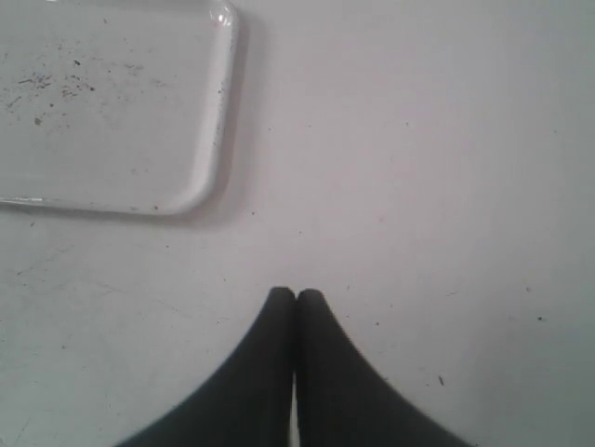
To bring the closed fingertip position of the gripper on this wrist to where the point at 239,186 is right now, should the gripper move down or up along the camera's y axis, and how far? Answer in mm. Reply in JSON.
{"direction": "up", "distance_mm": 44}

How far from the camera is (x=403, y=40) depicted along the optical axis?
0.372 metres

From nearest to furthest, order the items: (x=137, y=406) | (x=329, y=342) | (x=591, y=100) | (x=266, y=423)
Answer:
(x=266, y=423) < (x=329, y=342) < (x=137, y=406) < (x=591, y=100)

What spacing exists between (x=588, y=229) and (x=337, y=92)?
0.656ft

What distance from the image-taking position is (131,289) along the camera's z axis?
11.12 inches

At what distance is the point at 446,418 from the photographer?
0.867 ft

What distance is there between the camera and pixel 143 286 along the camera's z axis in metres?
0.283

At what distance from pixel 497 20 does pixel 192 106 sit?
0.262 meters

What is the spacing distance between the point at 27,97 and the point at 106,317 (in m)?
0.172

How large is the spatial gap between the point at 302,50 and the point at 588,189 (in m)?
0.233

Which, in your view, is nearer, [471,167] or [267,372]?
[267,372]

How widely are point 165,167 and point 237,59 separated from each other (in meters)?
0.106

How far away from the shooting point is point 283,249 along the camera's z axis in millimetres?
298

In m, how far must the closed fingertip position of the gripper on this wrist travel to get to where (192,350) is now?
0.171

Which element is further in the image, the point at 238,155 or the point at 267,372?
the point at 238,155

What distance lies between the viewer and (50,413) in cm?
25.4

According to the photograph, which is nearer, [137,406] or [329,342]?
[329,342]

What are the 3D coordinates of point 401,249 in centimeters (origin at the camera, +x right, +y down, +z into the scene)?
(6.9, 2.9, 30.2)

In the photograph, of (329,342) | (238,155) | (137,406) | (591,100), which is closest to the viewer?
(329,342)

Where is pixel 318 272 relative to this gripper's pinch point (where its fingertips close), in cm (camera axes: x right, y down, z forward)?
(1.5, 1.2, 17.3)

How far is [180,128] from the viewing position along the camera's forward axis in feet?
1.074

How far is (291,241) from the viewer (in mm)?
300

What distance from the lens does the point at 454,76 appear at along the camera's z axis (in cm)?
36.1

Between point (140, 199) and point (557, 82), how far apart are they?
0.327 metres

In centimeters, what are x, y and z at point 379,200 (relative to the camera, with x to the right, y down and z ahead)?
(5.7, -0.3, 31.5)

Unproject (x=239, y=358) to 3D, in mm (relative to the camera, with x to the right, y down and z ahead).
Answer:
(-10, 28, 83)

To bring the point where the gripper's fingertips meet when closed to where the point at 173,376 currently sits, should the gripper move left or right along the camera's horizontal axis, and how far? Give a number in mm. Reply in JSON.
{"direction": "left", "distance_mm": 70}
